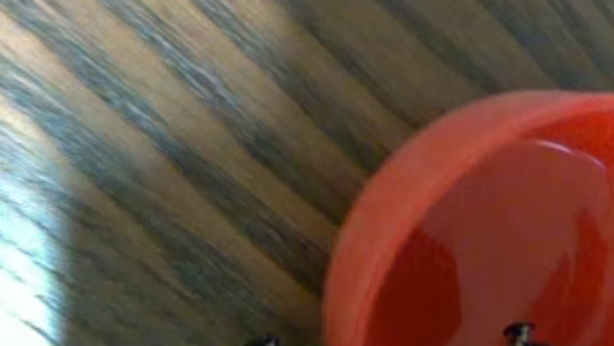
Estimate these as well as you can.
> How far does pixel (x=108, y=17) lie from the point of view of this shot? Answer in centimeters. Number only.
10.0
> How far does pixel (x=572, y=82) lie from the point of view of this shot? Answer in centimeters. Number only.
11.2
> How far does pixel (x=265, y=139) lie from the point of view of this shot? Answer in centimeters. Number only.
10.5
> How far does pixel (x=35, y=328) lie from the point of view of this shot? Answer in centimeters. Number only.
10.2
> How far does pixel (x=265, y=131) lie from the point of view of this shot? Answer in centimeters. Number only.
10.5
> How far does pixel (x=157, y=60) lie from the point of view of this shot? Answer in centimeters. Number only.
10.1
